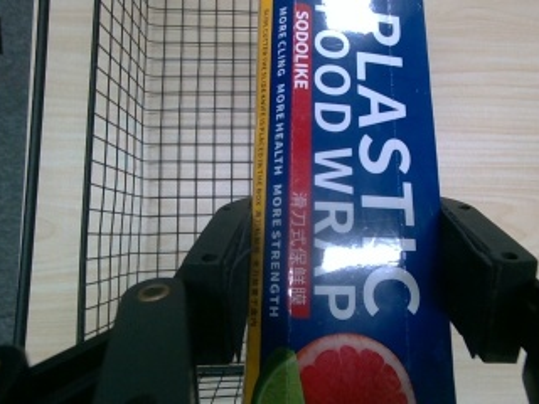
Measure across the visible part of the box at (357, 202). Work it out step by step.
Actual span ≈ 4.5 cm
Endpoints: (253, 202), (438, 202)
Span in pixels = 438 - 253 = 185 px
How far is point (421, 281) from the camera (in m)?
0.084
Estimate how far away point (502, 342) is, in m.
0.074
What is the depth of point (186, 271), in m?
0.071
